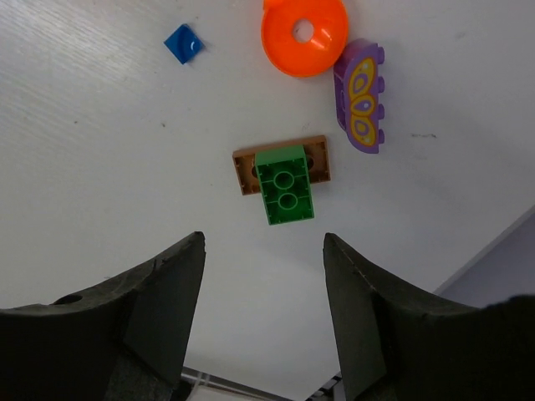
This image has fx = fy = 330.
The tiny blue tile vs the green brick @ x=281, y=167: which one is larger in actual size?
the green brick
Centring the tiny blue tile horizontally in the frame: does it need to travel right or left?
right
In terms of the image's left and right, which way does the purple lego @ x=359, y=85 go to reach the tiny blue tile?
left
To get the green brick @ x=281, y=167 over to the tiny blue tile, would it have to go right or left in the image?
left
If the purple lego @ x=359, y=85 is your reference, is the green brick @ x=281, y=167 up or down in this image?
down
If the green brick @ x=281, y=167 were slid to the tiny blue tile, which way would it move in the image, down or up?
up
